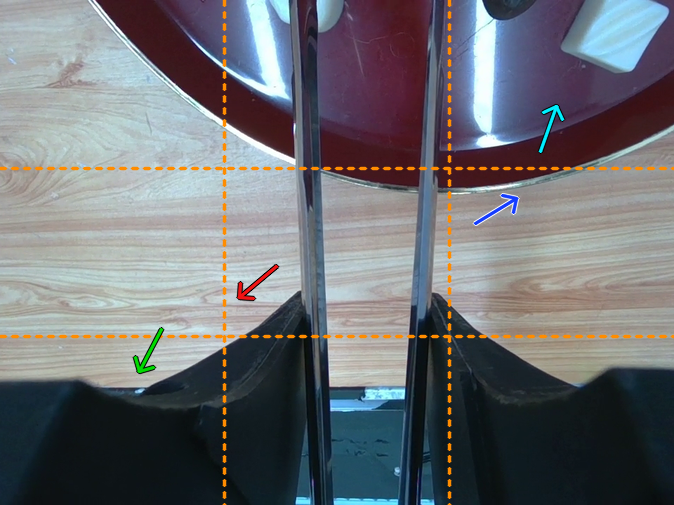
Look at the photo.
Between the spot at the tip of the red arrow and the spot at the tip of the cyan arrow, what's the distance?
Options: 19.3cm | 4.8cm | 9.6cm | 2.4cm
19.3cm
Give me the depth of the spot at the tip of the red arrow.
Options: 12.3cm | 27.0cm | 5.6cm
27.0cm
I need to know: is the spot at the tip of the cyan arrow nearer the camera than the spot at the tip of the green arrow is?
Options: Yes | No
Yes
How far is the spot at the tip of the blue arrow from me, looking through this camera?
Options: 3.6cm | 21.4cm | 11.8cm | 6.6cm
21.4cm
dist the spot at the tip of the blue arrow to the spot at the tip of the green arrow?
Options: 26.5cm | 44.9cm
26.5cm
